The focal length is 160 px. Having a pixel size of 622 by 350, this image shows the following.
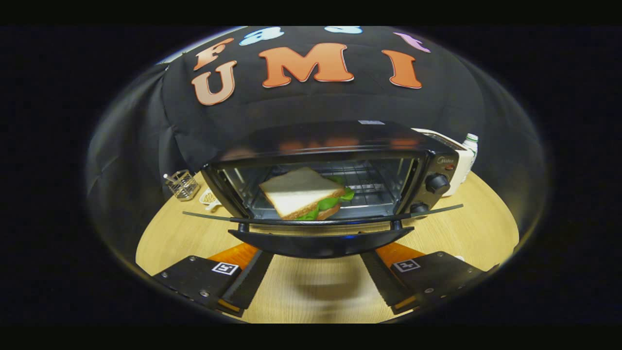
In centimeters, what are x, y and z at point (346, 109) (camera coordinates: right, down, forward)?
(11.3, -29.7, 50.9)

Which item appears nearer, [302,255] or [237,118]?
[302,255]

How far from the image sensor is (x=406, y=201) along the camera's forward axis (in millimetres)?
213

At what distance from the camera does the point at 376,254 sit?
3.87 inches

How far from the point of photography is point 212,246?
264mm

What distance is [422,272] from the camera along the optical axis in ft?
0.193

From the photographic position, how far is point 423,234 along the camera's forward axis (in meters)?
0.246

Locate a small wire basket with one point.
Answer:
(183, 184)

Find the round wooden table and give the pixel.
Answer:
(466, 233)

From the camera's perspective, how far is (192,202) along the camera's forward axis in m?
0.414

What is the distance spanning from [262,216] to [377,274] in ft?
0.836

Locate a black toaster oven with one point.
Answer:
[330,170]

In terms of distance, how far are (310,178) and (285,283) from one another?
21.5cm

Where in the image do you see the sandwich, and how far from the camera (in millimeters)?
(303, 193), 251 millimeters

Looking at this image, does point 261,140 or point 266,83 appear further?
point 266,83

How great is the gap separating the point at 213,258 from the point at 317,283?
0.178m

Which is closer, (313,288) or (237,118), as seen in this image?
(313,288)

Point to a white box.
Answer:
(462, 165)

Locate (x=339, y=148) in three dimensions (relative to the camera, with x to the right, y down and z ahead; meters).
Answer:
(0.028, -0.043, 0.177)

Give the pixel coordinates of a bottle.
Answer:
(470, 146)

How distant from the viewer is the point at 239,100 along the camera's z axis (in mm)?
503

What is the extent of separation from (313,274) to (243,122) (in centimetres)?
64.6

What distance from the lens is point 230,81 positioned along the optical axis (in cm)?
44.4
